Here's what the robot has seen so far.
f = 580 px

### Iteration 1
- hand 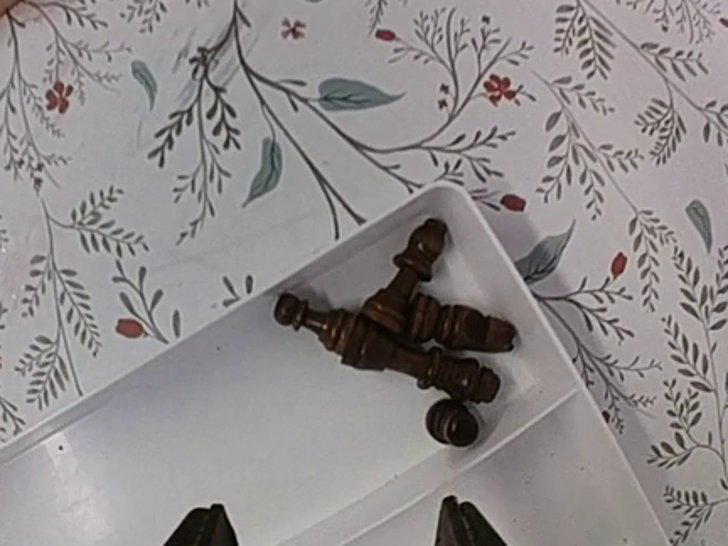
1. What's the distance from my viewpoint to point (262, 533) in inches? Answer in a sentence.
Its depth is about 8 in.
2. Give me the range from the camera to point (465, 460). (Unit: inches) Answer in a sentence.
It's about 8 in away.

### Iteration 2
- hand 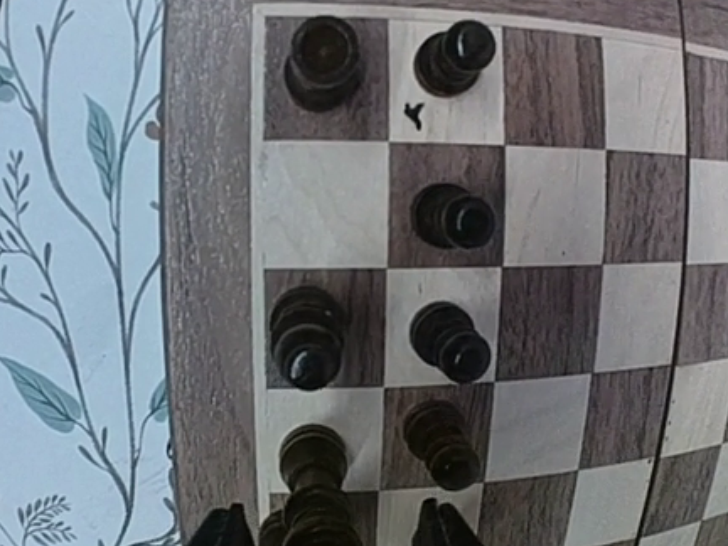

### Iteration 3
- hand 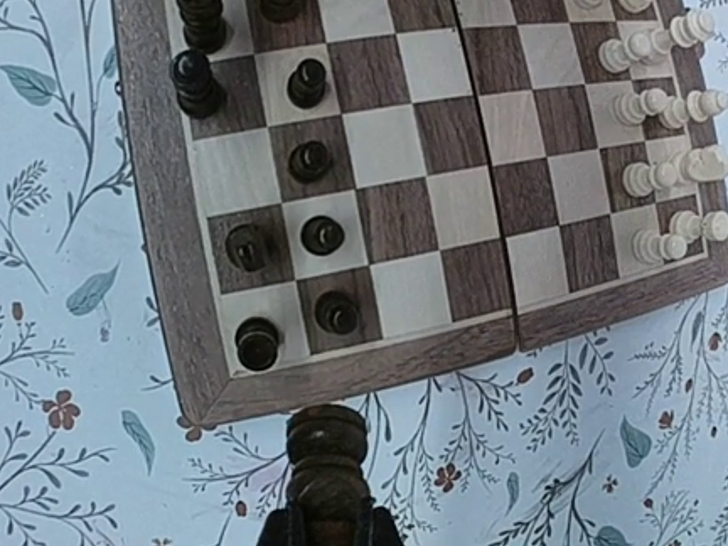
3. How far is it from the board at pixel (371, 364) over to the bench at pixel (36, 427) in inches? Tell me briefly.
About 6 in, straight-line.
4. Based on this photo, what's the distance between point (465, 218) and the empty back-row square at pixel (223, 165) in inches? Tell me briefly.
approx 4 in
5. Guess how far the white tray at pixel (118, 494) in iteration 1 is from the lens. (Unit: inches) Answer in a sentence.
That's 7 in.
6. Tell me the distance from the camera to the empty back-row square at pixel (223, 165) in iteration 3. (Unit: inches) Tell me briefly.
Close to 8 in.
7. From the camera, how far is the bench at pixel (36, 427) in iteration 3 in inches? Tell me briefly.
About 9 in.
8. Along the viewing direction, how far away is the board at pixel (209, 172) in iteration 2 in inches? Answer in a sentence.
The depth is 5 in.
